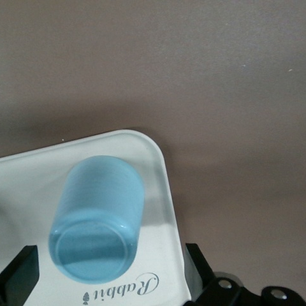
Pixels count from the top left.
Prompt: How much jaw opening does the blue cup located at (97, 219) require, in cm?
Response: 5.5

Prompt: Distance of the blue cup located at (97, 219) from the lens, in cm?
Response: 14.3

